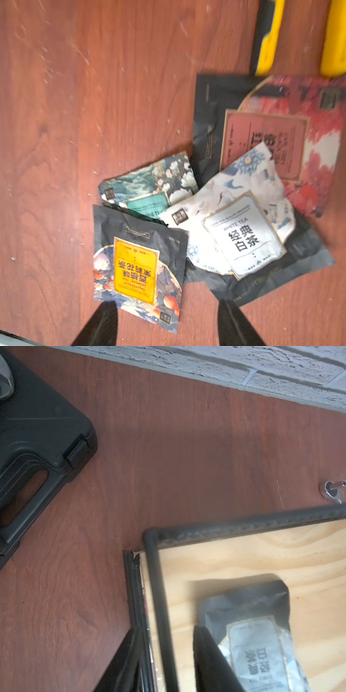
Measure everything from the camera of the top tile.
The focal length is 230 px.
How much lateral travel brings the tool tip in line with the orange-label bag at pixel (136, 263)? -> 2.7 cm left
Advance the TCP 10 cm along its approach direction: would it remain short of the orange-label bag at pixel (136, 263)? Yes or no? -> no
